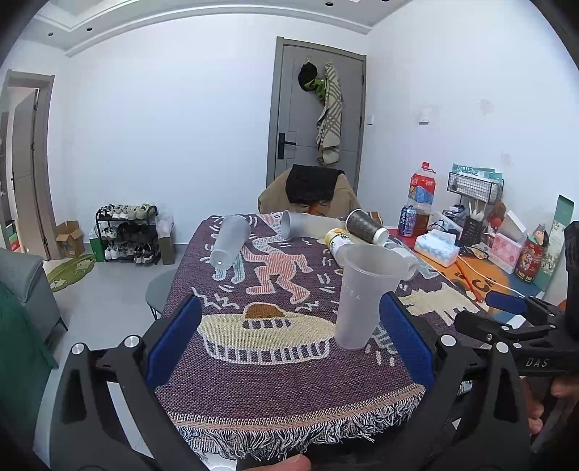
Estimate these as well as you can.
The distance separating the frosted cup near (x=230, y=241) and the chair near (x=311, y=196) is roughly 32.4 inches.
The point at (x=130, y=341) lies at a distance from the point at (x=392, y=285) of about 10.2 inches.
Looking through the camera, the chair near (x=311, y=196) is about 50.0 inches away.
